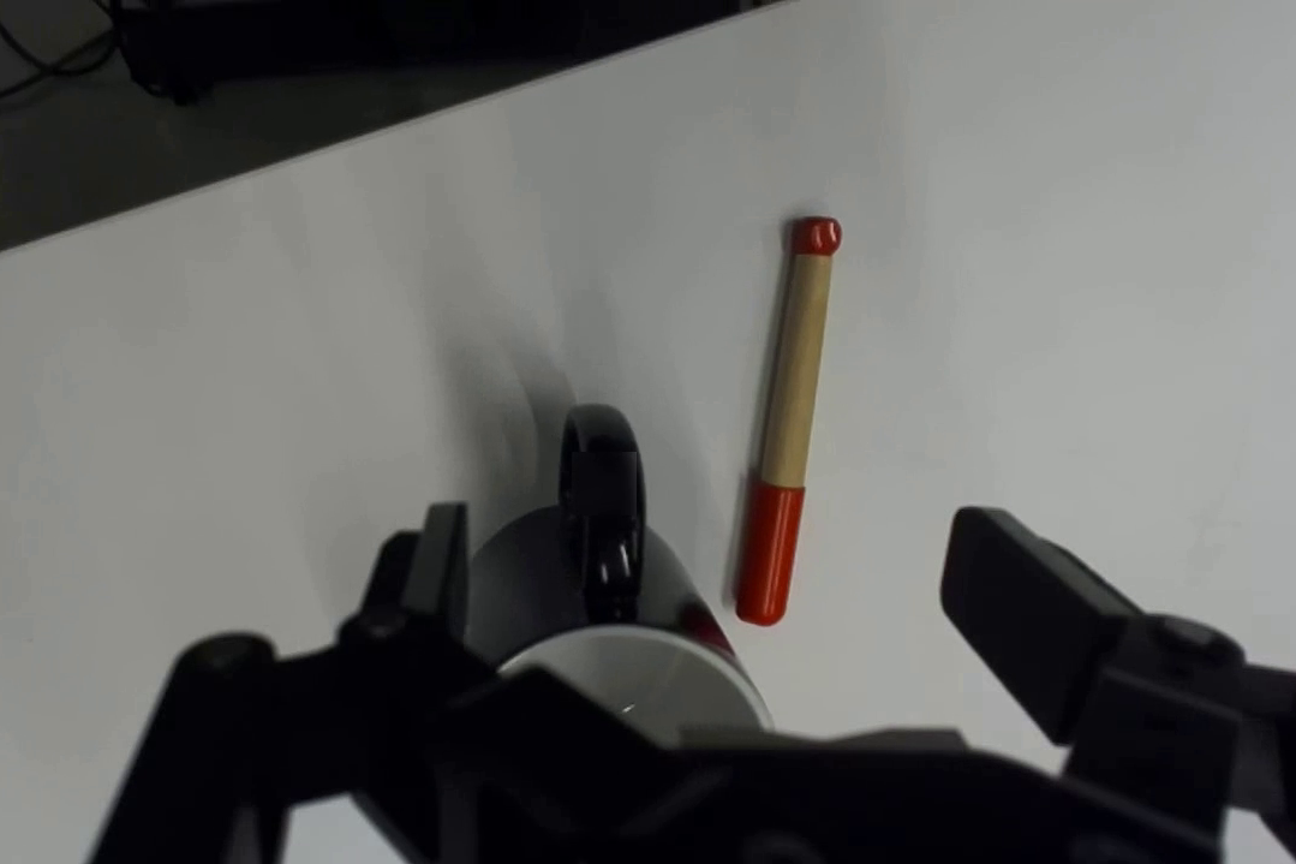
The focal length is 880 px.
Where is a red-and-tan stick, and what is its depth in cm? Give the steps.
Pixel: (777, 490)
Edge pixels: (758, 624), (815, 217)
Apparent size = √((815 − 758)² + (624 − 217)²) = 411 px
Physical size ≈ 13.9 cm
Depth = focal length × physical size / apparent size = 880 × 13.9 / 411 = 29.8 cm
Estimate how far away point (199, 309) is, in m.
0.30
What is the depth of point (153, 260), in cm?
29.8
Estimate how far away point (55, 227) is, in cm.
111.0
